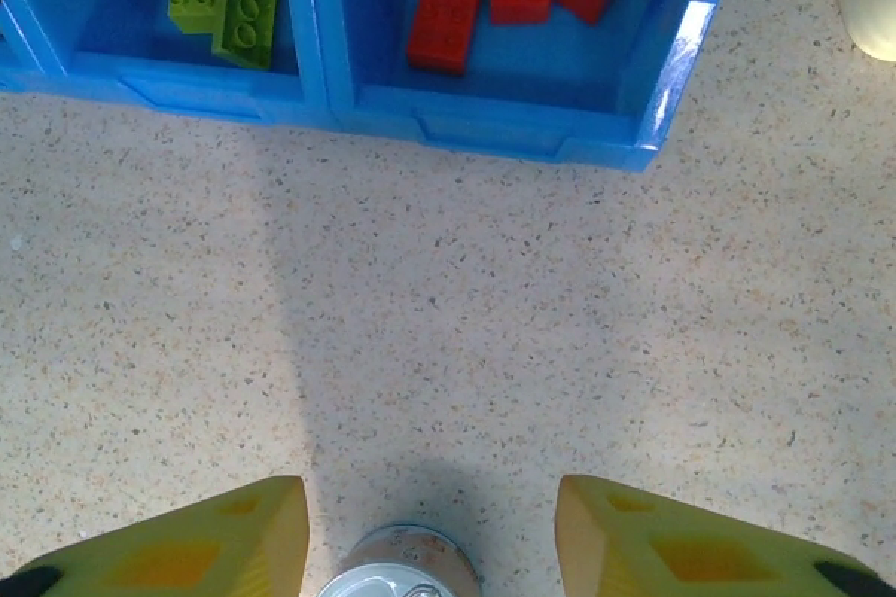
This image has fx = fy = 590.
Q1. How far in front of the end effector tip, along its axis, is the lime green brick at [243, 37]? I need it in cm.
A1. 28.4 cm

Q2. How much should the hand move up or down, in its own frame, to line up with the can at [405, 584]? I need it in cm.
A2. 14.4 cm down

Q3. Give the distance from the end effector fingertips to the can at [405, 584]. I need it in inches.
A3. 6.7 in

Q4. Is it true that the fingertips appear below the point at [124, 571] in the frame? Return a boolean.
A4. false

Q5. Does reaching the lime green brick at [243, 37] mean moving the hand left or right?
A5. left

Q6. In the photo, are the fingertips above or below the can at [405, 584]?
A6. above

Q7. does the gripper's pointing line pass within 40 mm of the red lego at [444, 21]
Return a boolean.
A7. false

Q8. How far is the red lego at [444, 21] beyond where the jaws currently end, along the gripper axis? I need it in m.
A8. 0.271 m

